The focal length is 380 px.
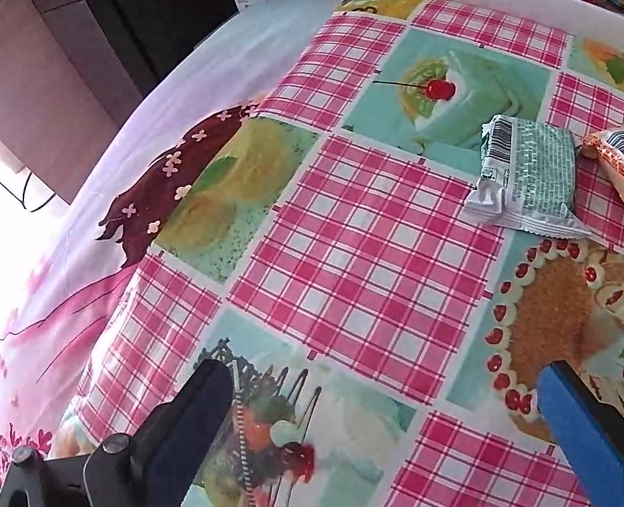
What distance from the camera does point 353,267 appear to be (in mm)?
195

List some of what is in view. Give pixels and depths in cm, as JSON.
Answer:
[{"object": "green wrapped snack", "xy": [532, 179], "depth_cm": 16.1}, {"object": "checked tablecloth", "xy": [359, 253], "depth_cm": 19.8}]

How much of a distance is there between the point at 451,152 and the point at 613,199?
4.20 inches

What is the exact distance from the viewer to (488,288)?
0.171 metres

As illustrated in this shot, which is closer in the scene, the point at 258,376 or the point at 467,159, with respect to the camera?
the point at 258,376

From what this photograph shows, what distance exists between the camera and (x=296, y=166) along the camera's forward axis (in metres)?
0.235

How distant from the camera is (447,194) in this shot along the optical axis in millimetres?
201

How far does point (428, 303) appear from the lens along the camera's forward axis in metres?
0.177

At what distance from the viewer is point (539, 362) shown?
0.490 ft

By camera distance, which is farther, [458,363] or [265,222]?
[265,222]

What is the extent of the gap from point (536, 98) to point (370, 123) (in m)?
0.116

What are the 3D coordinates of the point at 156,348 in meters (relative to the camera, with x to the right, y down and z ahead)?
(-0.094, 0.055, 0.207)

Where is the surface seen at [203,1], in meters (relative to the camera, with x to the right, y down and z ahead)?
(-0.184, -0.377, 0.471)

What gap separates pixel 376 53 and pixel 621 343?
25.3cm

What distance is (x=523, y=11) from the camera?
25.5cm

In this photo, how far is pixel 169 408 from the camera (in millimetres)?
85

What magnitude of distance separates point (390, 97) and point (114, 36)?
0.431 metres

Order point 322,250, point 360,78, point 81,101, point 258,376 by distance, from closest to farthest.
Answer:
1. point 258,376
2. point 322,250
3. point 360,78
4. point 81,101
